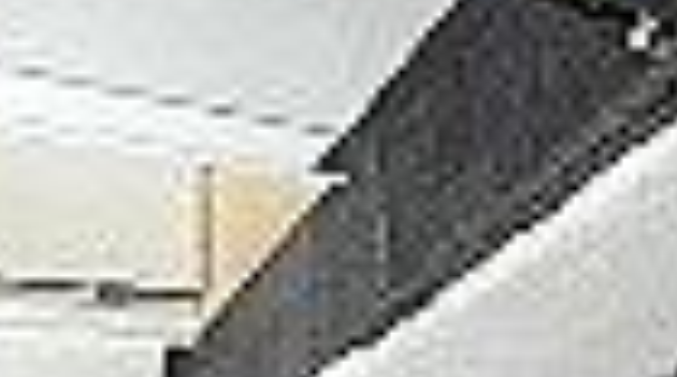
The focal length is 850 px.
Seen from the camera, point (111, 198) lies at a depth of 11 ft.
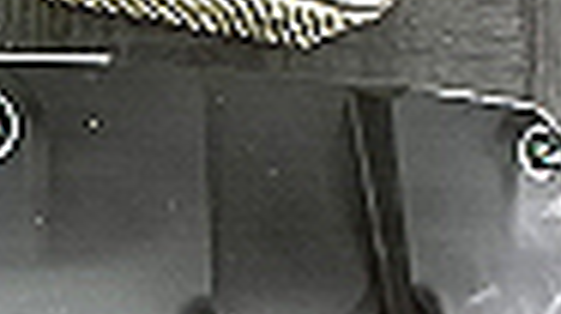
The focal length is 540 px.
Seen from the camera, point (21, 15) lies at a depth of 2 ft.
